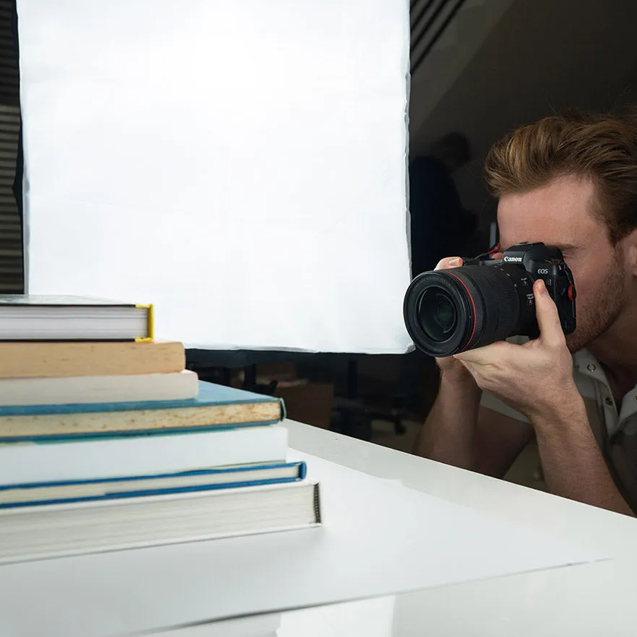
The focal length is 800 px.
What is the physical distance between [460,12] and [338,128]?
0.28 meters

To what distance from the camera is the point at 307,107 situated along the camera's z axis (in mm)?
1429

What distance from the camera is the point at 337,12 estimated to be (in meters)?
1.42

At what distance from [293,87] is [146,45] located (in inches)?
10.4

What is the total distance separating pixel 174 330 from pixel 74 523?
95 centimetres

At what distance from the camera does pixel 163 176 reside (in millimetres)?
1396

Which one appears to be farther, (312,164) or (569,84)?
(312,164)

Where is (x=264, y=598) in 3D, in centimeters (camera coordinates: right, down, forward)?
(-3, 15, 43)

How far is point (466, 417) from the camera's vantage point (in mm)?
1316

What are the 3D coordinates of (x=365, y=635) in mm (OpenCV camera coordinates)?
(23, 157, 395)

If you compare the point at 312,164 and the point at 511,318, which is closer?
the point at 511,318

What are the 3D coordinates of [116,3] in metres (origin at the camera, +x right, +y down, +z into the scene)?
(-0.34, -0.53, 1.34)

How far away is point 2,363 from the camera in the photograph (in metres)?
0.48

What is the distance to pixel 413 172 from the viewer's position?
1396 mm

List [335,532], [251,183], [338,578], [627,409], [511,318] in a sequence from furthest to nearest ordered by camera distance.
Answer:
[251,183], [627,409], [511,318], [335,532], [338,578]

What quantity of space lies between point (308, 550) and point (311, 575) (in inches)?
1.7

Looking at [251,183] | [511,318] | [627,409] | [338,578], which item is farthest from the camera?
[251,183]

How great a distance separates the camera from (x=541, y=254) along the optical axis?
1.07 m

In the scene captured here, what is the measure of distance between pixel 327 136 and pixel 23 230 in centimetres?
55

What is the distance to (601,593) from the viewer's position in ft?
1.54

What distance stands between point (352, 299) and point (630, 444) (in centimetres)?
52

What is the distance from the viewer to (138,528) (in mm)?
493

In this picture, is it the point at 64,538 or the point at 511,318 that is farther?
the point at 511,318
